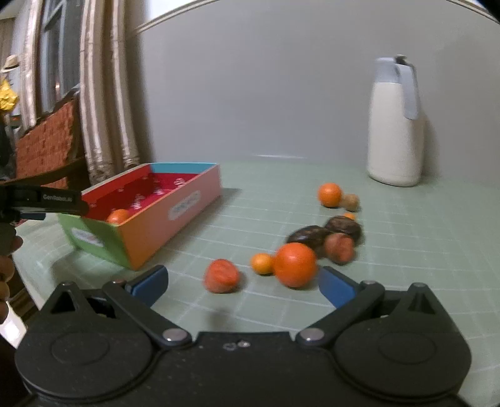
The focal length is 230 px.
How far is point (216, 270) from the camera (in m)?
0.20
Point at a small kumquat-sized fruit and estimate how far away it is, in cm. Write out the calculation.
Position in the image: (262, 264)
Endpoints: (261, 253), (261, 275)
Apparent span = 275 − 253 = 22 px
Real span ≈ 2.1 cm
Distance = focal length × real span / apparent span = 230 × 2.1 / 22 = 22.0 cm
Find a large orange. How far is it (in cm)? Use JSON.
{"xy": [295, 264], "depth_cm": 18.9}
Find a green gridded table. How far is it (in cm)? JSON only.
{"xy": [406, 250], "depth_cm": 22.9}
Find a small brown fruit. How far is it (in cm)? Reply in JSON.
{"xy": [352, 202], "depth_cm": 32.4}
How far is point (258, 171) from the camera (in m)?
0.56
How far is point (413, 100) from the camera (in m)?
0.30
